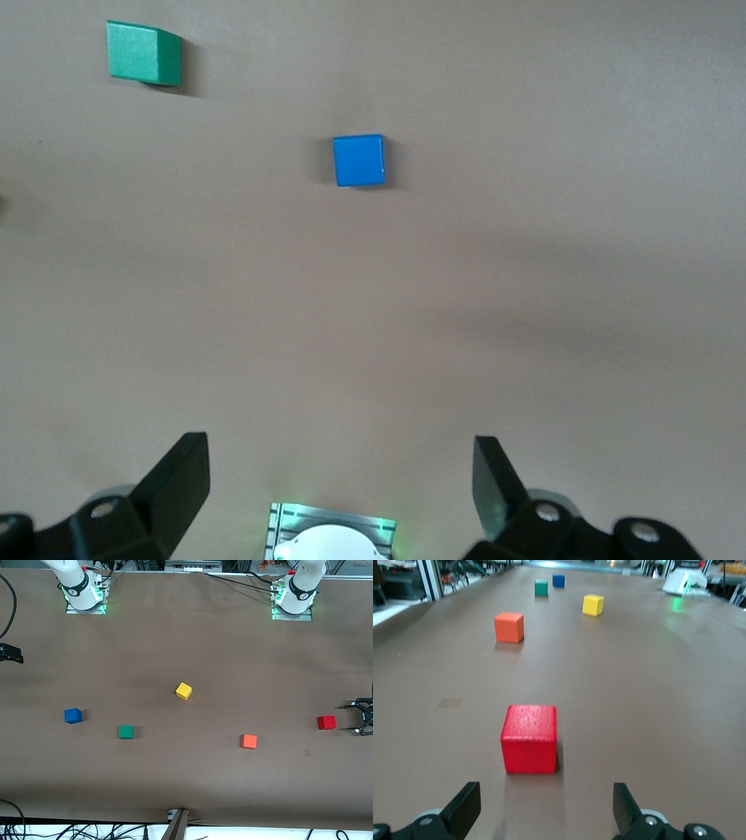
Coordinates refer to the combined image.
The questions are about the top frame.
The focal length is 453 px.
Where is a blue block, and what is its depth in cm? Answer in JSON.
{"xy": [359, 160], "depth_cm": 46.3}
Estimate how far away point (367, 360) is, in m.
0.595
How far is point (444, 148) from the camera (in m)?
0.500
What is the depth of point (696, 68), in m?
0.467
